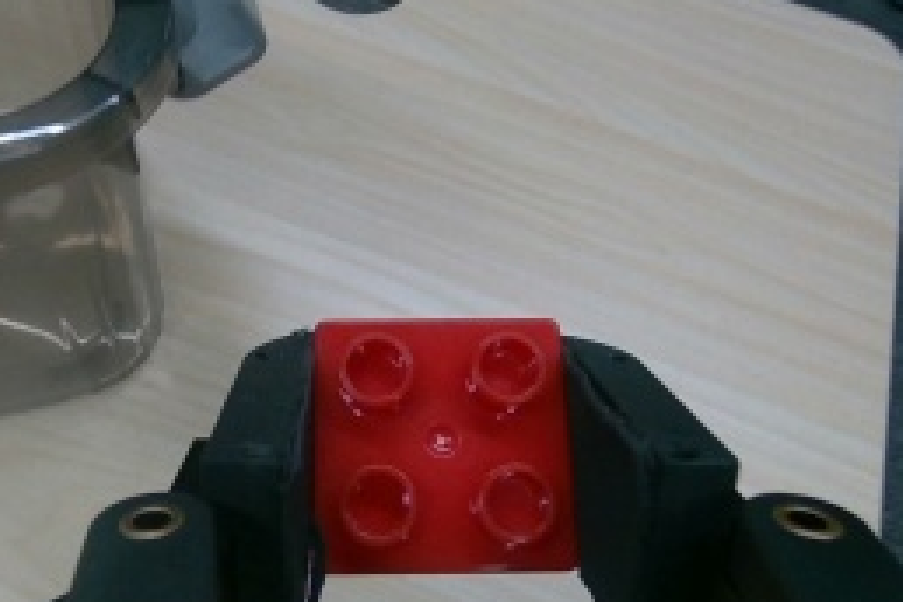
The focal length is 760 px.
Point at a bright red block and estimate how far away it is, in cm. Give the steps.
Location: (439, 390)
Endpoints: (441, 324), (447, 572)
Apparent size = sqrt((447 - 441)^2 + (572 - 324)^2) = 248 px
True size ≈ 3.0 cm
Depth = focal length * true size / apparent size = 760 * 3.0 / 248 = 9.2 cm
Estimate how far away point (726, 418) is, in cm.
25.6
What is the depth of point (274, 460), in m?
0.07
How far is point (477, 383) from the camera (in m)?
0.09
